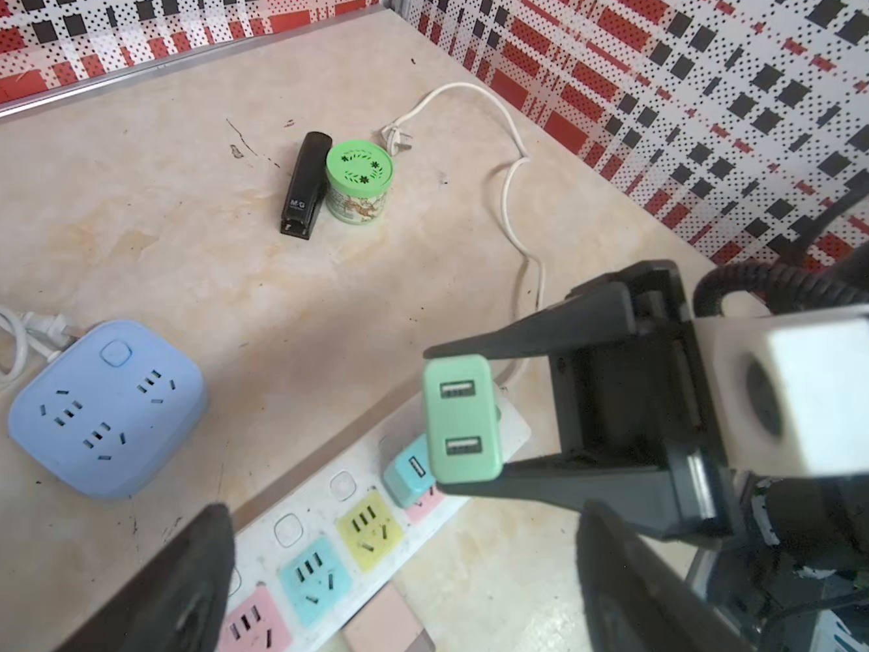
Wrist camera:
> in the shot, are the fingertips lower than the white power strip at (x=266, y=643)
No.
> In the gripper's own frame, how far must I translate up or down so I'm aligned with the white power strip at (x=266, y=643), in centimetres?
Down: 19.8 centimetres.
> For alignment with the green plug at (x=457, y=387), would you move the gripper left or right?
Right.
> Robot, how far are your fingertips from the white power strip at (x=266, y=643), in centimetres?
Roughly 22.6 centimetres.
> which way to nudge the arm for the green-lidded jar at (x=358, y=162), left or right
Left.
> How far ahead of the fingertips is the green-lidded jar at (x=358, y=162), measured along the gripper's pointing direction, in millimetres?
Roughly 385 millimetres.
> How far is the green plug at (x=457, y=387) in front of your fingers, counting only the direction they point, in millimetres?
Roughly 62 millimetres.
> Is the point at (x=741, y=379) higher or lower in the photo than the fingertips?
Higher.
